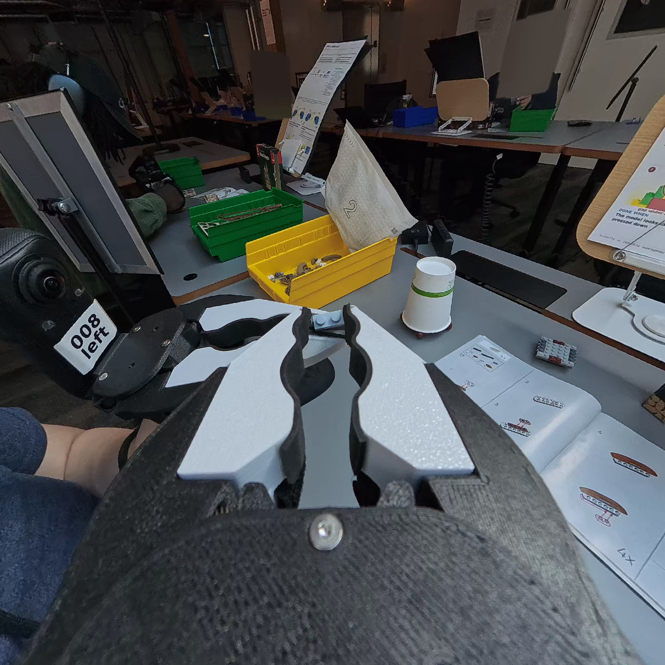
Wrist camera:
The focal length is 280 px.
> Find the real distance, not the image one, between the paper cup located at (430,292) and the table located at (504,325). In inches, please. Round it. Say it as you would aloud.
seven inches
> what is the distance from camera to the white numbered parts bag located at (362,201) minus the distance to the light grey two-stud plate located at (327,320)
In inches, please. Round it. Say it as you would aloud.
nineteen inches
> Estimate how far from the lens the paper cup located at (430,292) is. In inches, please. Round it. Say it as you would aloud.
eighteen inches
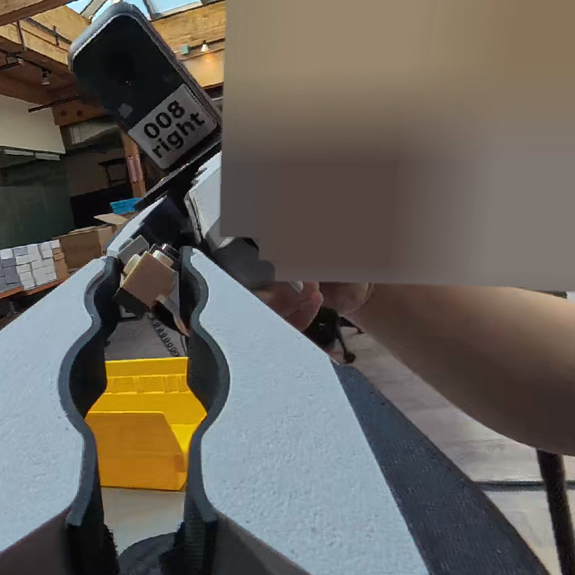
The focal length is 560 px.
> Find the real distance, not the image one, between the spot at (288,424) and the spot at (532,510). In inches, please. Round it. Say it as you would aloud.
eighty inches
> what is the distance from camera to the spot at (486,389) minus the distance to the spot at (288,424)
In inches, please. Round it. Say it as you would aloud.
twelve inches
> Estimate how far from the lens the spot at (532,510) is. In inches, please. Round it. Say it as you would aloud.
seventy-four inches
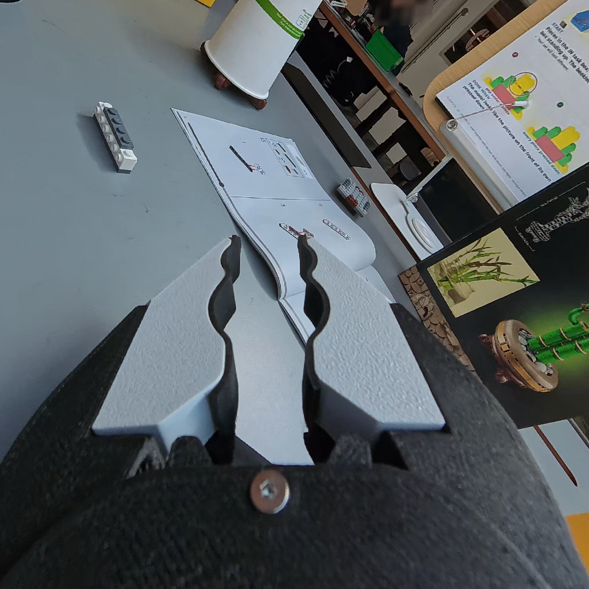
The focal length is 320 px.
> Find the real distance, not the image one, between the open instruction booklet located at (277,194) and the printed instruction sheet located at (556,82). In inches, please. Round it. Say it as you would aloud.
fifteen inches
> Estimate how far from the lens the open instruction booklet located at (277,194) is. In inches, please. Round it. Say it as you would aloud.
twelve inches
